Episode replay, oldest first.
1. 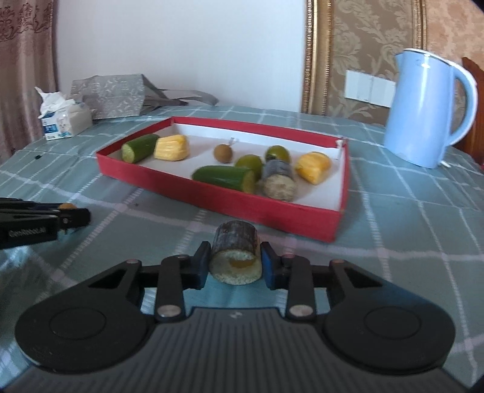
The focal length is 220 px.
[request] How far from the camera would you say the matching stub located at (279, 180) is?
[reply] 22.0 centimetres
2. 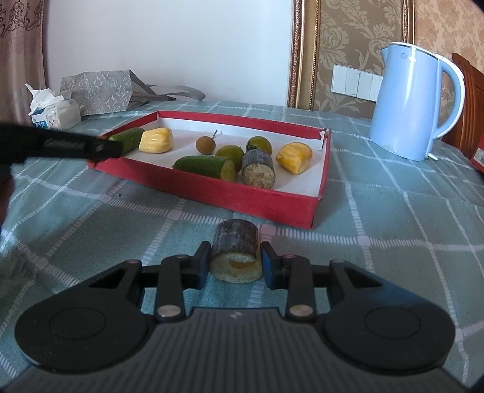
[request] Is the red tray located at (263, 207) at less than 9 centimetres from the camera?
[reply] no
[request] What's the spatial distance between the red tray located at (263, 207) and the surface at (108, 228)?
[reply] 14.6 centimetres
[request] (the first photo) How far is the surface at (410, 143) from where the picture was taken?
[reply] 33.5 centimetres
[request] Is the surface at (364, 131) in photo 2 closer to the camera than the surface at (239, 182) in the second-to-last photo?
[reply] no
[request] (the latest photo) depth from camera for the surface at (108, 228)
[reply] 18.8 centimetres
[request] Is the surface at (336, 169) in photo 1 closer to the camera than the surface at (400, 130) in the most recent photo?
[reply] yes
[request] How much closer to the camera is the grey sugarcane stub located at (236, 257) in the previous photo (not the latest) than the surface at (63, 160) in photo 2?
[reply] 18.5 centimetres
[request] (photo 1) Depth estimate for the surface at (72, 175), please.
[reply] 29.1 centimetres
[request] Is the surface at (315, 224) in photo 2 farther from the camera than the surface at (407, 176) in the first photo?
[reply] no
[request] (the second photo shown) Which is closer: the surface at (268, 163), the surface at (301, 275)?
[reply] the surface at (301, 275)
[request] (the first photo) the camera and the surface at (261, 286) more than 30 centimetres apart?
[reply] no
